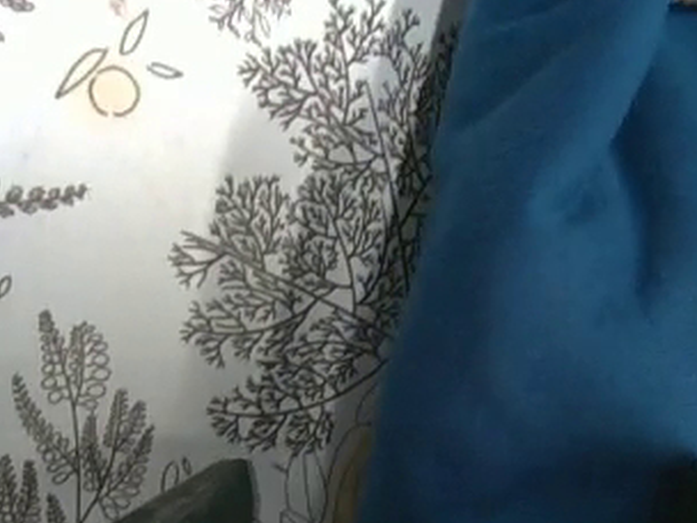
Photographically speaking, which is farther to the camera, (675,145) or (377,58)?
(377,58)

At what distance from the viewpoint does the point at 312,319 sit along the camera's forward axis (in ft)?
0.526

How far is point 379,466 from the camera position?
0.450ft

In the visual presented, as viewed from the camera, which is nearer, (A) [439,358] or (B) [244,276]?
(A) [439,358]

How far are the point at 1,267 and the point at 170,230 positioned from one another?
0.025m

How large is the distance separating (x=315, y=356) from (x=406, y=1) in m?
0.066

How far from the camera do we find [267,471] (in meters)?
0.157

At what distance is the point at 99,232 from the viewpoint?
145 millimetres

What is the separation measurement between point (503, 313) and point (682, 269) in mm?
32

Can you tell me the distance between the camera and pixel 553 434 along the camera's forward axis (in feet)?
0.432

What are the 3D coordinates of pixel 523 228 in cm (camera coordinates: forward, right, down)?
(13.1, 2.6, -0.5)

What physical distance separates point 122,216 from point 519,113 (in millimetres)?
63

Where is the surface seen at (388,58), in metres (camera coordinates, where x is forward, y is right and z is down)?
(0.166, 0.008, -0.036)

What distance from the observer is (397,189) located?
0.549ft

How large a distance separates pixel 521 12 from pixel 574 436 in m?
0.066

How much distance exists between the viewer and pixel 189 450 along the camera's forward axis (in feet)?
0.495

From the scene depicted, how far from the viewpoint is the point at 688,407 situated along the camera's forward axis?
0.135 meters

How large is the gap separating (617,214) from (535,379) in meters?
0.030

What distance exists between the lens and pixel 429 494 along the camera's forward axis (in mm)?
133

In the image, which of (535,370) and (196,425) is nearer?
(535,370)

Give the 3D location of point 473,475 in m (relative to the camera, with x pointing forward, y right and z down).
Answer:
(0.132, 0.019, 0.032)
